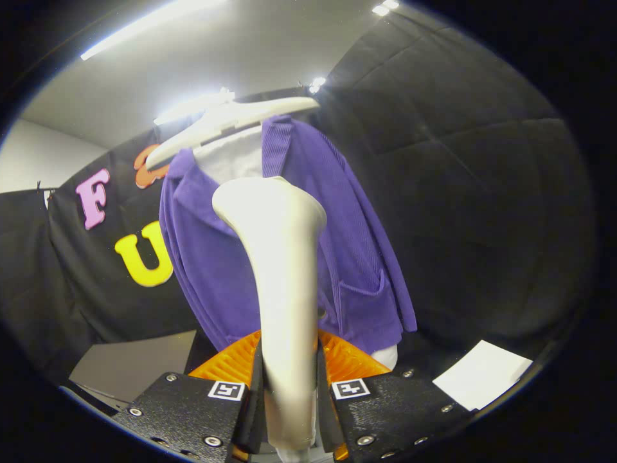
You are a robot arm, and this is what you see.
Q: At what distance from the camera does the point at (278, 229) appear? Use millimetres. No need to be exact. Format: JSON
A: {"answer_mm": 122}
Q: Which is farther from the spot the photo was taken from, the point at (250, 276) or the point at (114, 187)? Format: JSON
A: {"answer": "point at (114, 187)"}
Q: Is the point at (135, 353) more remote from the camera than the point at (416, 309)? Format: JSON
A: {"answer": false}
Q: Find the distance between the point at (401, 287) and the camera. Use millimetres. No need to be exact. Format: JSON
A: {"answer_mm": 373}
